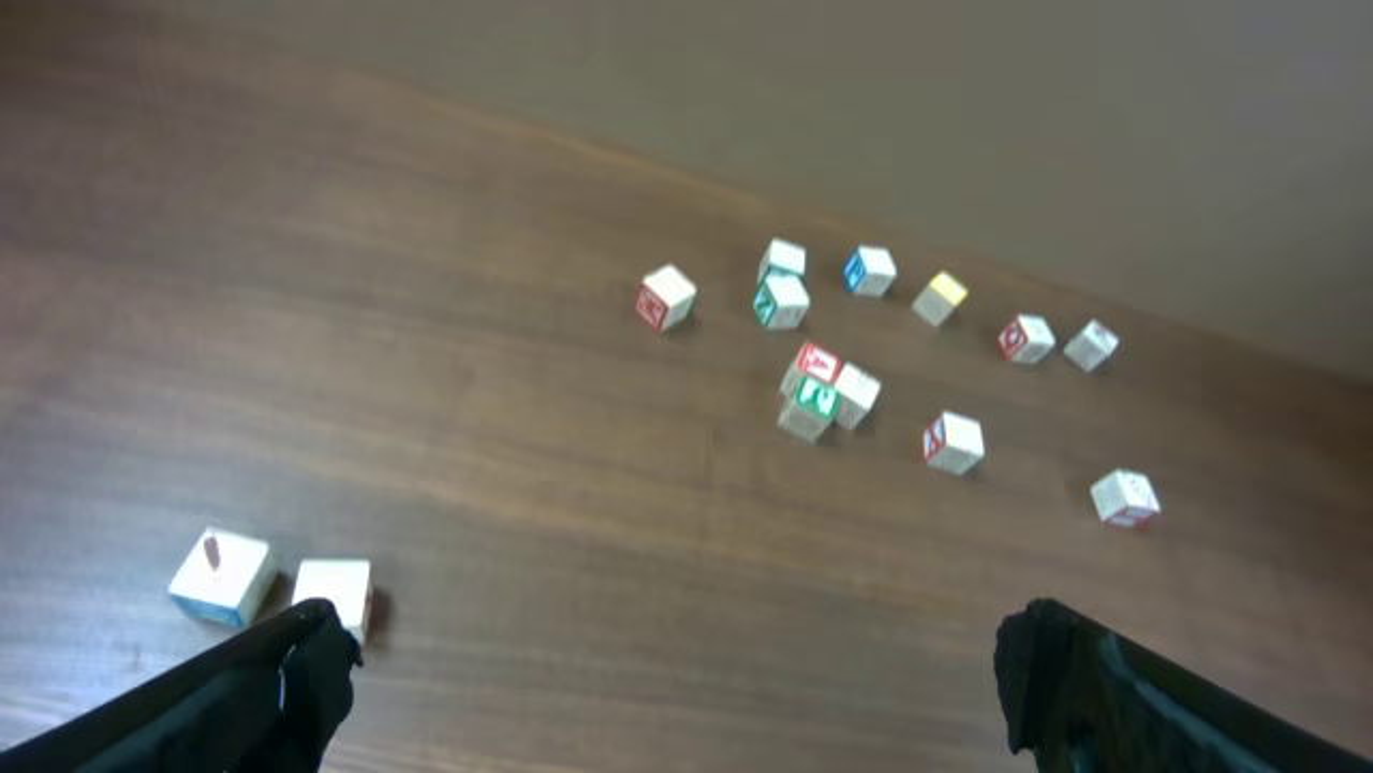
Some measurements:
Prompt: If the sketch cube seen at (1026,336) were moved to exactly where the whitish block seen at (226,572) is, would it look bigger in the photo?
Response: yes

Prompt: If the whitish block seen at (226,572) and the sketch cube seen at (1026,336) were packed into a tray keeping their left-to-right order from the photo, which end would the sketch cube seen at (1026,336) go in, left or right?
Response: right

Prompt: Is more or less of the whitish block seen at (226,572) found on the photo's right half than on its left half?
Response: less

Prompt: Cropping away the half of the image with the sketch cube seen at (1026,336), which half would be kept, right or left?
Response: left

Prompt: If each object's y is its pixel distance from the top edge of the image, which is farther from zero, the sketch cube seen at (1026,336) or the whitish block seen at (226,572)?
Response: the whitish block

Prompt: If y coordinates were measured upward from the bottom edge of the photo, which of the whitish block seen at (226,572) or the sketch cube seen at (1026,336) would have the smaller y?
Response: the whitish block

